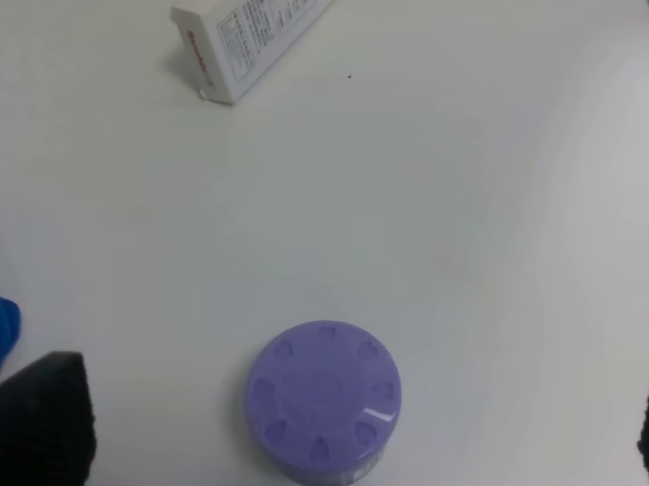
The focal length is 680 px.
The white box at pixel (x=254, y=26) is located 15.2 inches from the end effector's fingertips.
